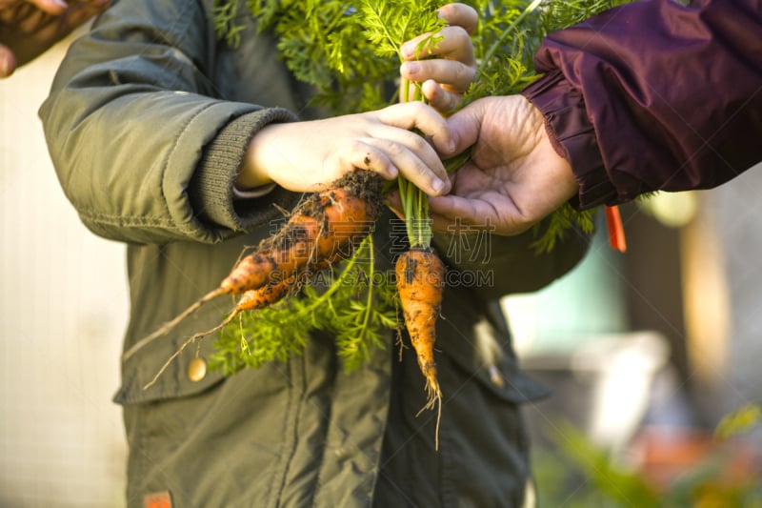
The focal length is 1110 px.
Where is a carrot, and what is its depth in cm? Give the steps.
Position in the image: (299, 242)
Opposite edges: (124, 358), (381, 183)
Size in pixels = sqrt((381 - 124)**2 + (358 - 183)**2) = 311 px
Actual size ~ 21.0 cm
Depth = focal length * actual size / size in pixels = 1110 * 21.0 / 311 = 75.0 cm
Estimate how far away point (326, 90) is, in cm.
84.4
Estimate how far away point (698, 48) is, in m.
0.707
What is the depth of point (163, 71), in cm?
80.7
